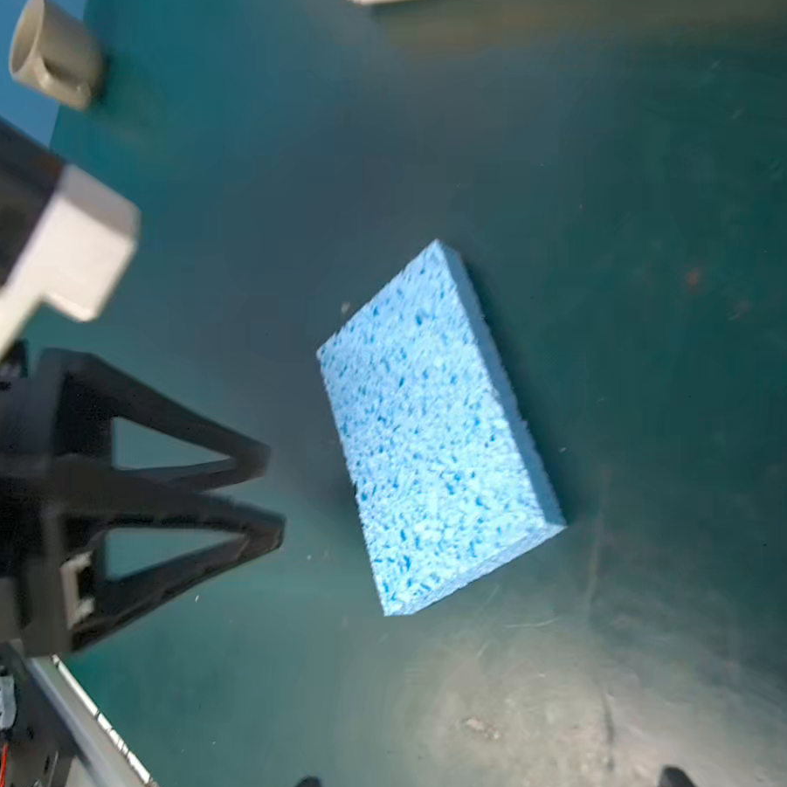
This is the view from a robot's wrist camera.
Is the beige cup positioned nearer to the camera than the blue sponge, or farther away from it? Answer with closer or farther.
Farther.
Given that the beige cup won't move, must the blue sponge go left or right to reach it?
Left.
In the image, to move the blue sponge to the beige cup, is the direction down or up?
Up.
